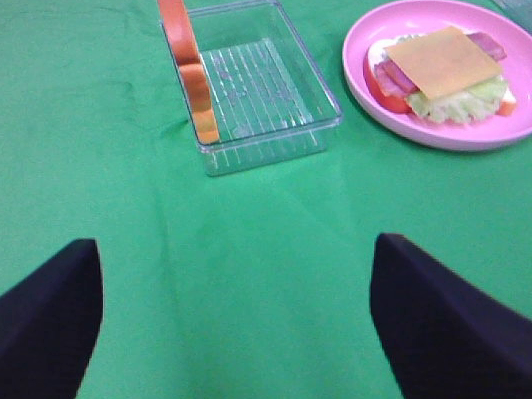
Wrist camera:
### Forward gap along the gripper's axis between gripper tips and the lettuce at 468,105?
A) 244 mm
B) 353 mm
B) 353 mm

### does the gripper need to shift right to line up with the cheese at 443,62
A) No
B) Yes
B) Yes

### fingertips to the cheese at 443,62, forward component along the gripper's pointing direction only?
A) 386 mm
B) 274 mm
A) 386 mm

